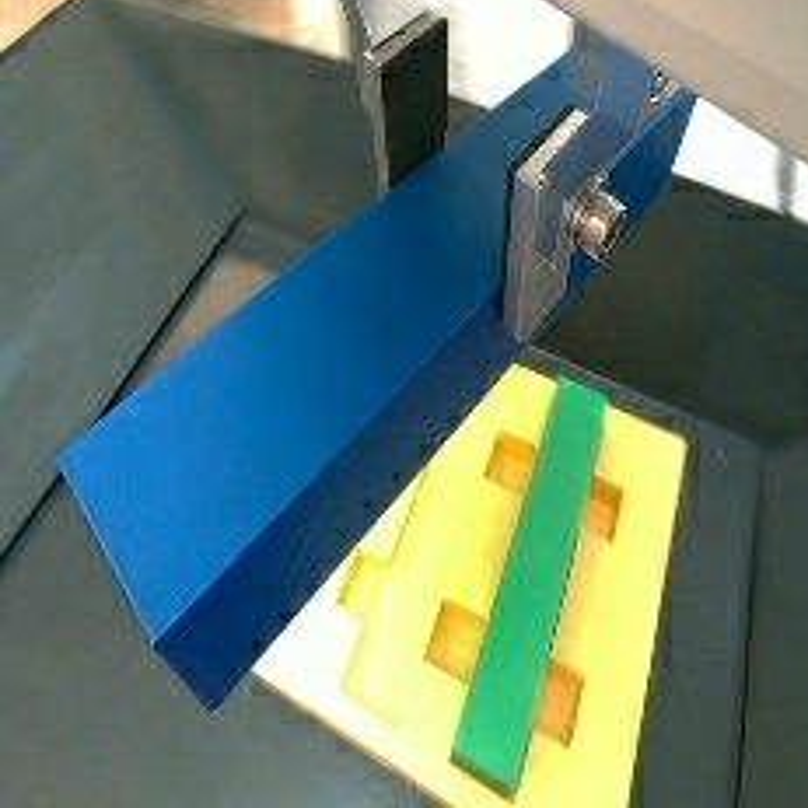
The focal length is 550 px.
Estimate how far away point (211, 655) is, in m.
0.116
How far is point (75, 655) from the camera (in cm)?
39.0
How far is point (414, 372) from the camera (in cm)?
12.9
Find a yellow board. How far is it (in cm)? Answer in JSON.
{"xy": [648, 613], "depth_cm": 34.5}
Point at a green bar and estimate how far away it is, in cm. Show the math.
Location: (543, 578)
Endpoints: (503, 578), (564, 593)
Apparent size = sqrt((564 - 503)**2 + (593 - 578)**2) = 63 px
True size ~ 3.7 cm
Depth = focal length * true size / apparent size = 550 * 3.7 / 63 = 32.3 cm
